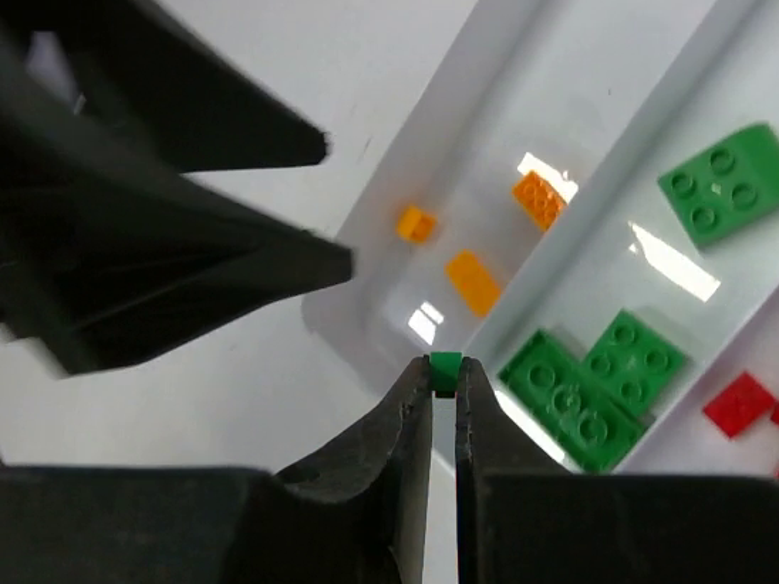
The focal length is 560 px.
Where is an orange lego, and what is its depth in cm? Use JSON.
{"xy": [465, 270], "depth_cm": 27.9}
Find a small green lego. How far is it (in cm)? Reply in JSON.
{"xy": [744, 176], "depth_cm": 21.2}
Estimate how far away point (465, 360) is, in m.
0.14
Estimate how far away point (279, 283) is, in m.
0.17
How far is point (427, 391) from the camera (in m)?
0.12
